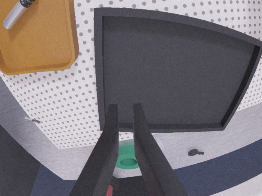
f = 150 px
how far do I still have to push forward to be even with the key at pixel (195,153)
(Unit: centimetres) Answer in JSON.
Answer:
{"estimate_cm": 8.1}
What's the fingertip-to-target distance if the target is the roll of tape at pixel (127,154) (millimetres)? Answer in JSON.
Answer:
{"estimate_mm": 164}
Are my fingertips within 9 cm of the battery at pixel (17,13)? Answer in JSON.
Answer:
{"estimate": false}
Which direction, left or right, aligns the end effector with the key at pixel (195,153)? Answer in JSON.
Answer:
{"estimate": "right"}
